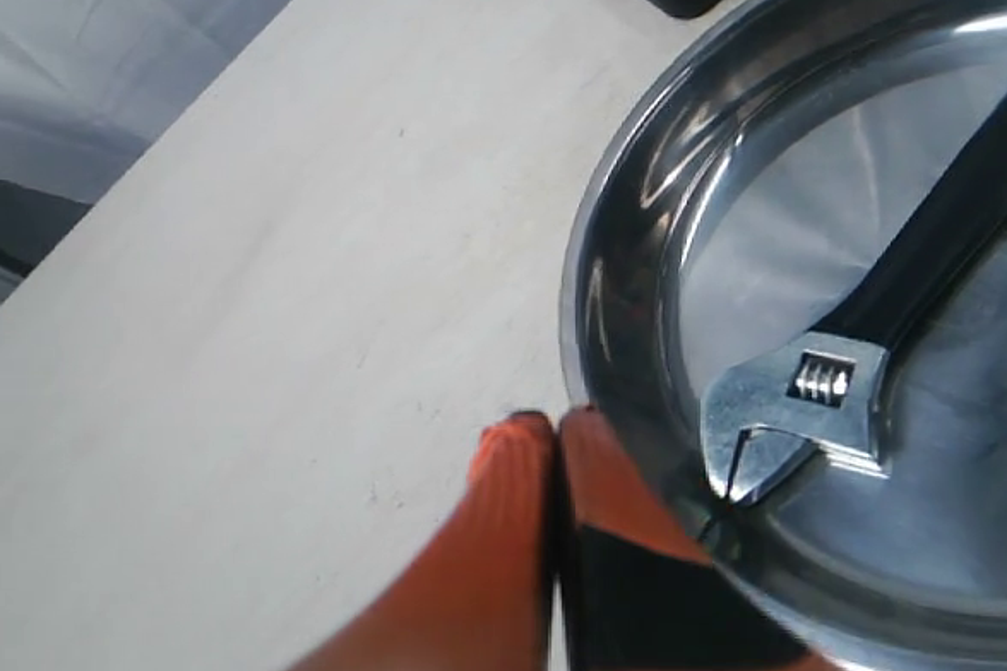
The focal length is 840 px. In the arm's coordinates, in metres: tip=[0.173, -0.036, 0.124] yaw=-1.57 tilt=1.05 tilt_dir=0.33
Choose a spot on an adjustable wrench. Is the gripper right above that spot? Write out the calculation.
Adjustable wrench: at (891, 339)
Going straight down, the gripper lands at: (817, 648)
Error right in the image ≈ 0.037 m
Error up in the image ≈ 0.078 m
Image right, in the arm's axes = (cos(yaw), sin(yaw)) = (cos(-1.57), sin(-1.57)) = (0.001, -1.000)
Image up, in the arm's axes = (-sin(yaw), cos(yaw)) = (1.000, 0.001)
Move = error right × image right + error up × image up = 0.037 × (0.001, -1.000) + 0.078 × (1.000, 0.001) = (0.078, -0.037) m
New position = tip + move = (0.173, -0.036) + (0.078, -0.037) = (0.251, -0.073) m
Length of the move = √(0.078² + (-0.037)²) = 0.086 m
Lined up (within 0.02 m)? 0.086 ≥ 0.02, so no
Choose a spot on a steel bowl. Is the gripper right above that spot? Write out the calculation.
Steel bowl: at (600, 255)
Going straight down, the gripper lands at: (817, 648)
Error right in the image ≈ -0.042 m
Error up in the image ≈ 0.117 m
Image right, in the arm's axes = (cos(yaw), sin(yaw)) = (cos(-1.57), sin(-1.57)) = (0.001, -1.000)
Image up, in the arm's axes = (-sin(yaw), cos(yaw)) = (1.000, 0.001)
Move = error right × image right + error up × image up = -0.042 × (0.001, -1.000) + 0.117 × (1.000, 0.001) = (0.117, 0.042) m
New position = tip + move = (0.173, -0.036) + (0.117, 0.042) = (0.290, 0.006) m
Length of the move = √(0.117² + 0.042²) = 0.124 m
Lined up (within 0.02 m)? 0.124 ≥ 0.02, so no
